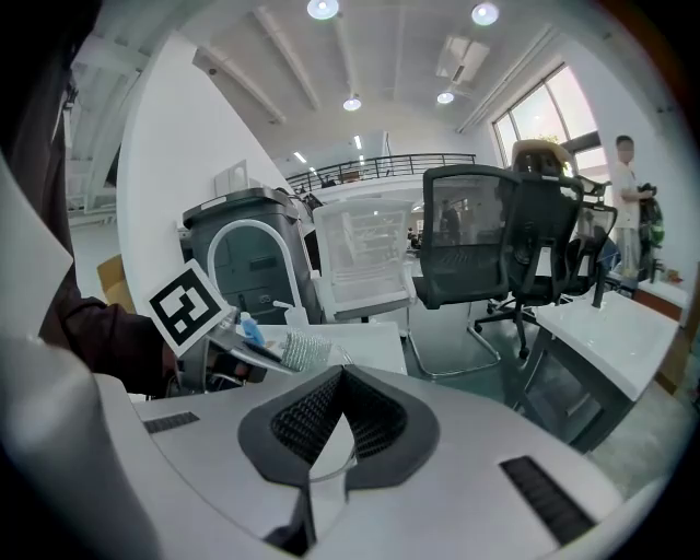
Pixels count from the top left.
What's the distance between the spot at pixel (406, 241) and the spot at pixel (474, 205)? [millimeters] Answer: Roughly 361 millimeters.
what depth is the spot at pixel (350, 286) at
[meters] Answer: Roughly 0.822 meters.
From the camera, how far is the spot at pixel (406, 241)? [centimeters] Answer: Roughly 80.4 centimeters.
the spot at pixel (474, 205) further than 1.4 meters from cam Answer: No.
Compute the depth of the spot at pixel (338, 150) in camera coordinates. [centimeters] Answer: Roughly 456.2 centimeters.
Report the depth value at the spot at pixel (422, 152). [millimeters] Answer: Roughly 4469 millimeters.
